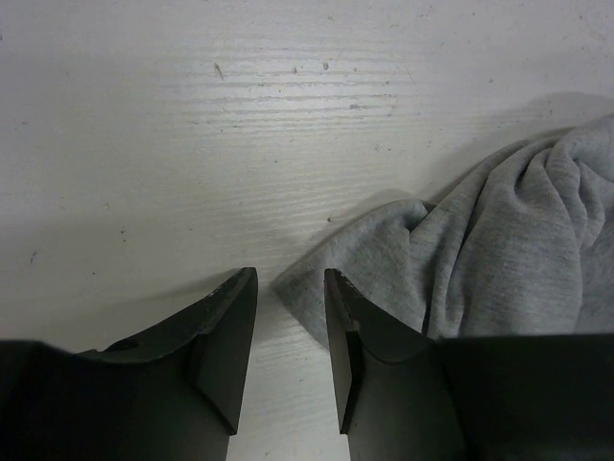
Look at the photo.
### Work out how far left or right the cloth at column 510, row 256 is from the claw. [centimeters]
9.0 centimeters to the right

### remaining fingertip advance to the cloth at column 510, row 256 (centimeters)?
0.6 centimeters

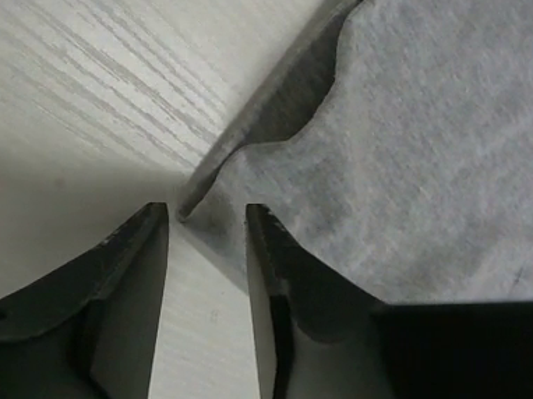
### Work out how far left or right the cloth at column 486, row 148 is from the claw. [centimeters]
12.0 centimeters to the right

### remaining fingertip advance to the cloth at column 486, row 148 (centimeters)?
7.0 centimeters

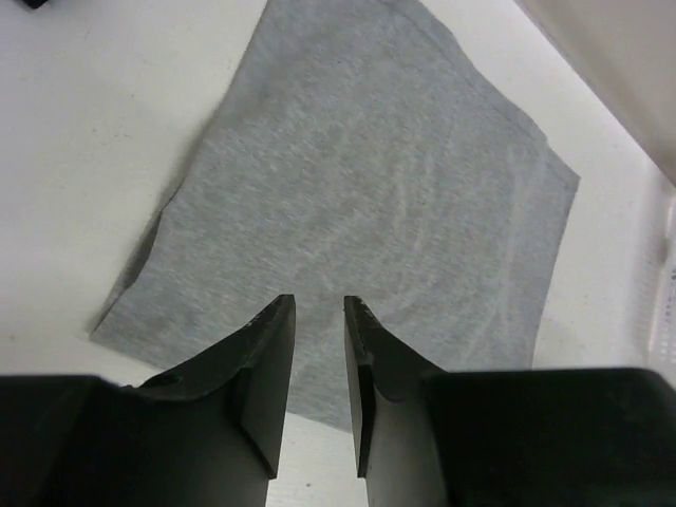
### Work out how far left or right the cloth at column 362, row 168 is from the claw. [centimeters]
3.0 centimeters to the right

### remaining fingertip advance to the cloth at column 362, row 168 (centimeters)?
17.5 centimeters

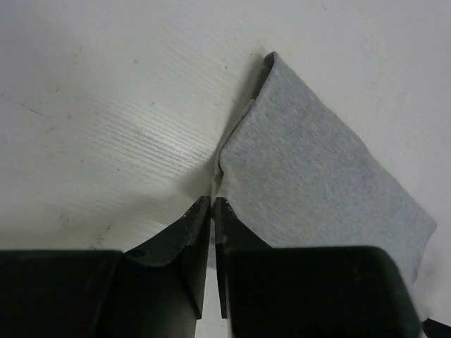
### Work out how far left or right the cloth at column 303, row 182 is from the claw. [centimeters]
8.1 centimeters to the right

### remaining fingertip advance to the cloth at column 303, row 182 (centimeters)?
7.1 centimeters

